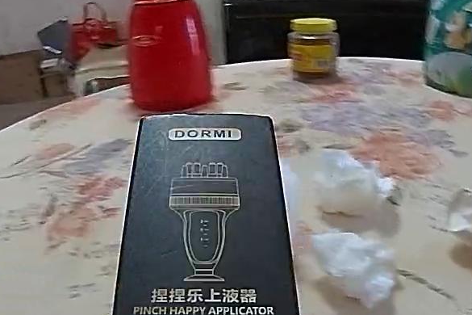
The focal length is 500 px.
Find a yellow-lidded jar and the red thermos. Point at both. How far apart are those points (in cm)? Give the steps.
Yellow-lidded jar: at (313, 48), depth ~ 81.2 cm
Red thermos: at (169, 36), depth ~ 70.2 cm
Gap across the image ~ 24.0 cm
Depth gap = 81.2 - 70.2 = 11.0 cm
Straight-line distance = sqrt(gap across the image**2 + depth gap**2) = sqrt(24.0**2 + 11.0**2) = 26.4 cm
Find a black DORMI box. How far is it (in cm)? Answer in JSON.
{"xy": [204, 262], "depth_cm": 10.6}
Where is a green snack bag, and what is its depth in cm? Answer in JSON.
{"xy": [460, 24], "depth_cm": 69.3}
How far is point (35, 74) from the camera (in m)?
3.85
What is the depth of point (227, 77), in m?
0.89
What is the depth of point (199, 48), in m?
0.73
